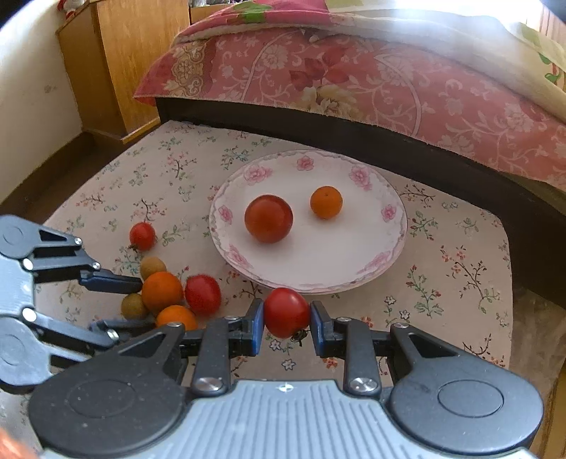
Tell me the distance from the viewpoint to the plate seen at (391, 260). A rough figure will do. 20 cm.
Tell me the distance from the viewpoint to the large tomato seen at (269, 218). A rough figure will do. 22 cm.
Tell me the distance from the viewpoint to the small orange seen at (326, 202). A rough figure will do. 25 cm.
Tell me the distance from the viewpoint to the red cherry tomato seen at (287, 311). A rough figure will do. 13 cm.
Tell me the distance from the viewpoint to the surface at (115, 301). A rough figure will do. 22 cm.
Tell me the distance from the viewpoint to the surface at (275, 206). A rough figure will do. 22 cm.
